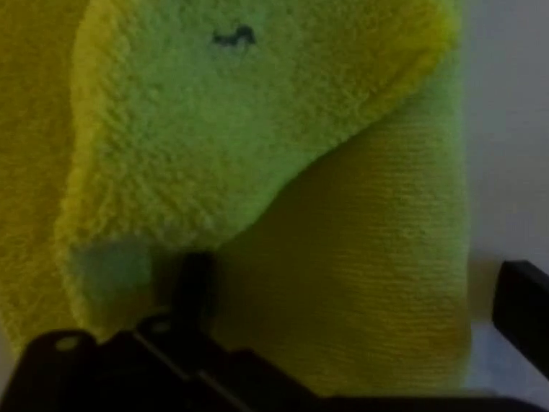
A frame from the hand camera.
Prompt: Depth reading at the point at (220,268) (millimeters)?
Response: 155 millimeters

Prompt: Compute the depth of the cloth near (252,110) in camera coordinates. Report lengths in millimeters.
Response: 129 millimeters

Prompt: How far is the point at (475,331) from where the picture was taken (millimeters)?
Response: 171 millimeters

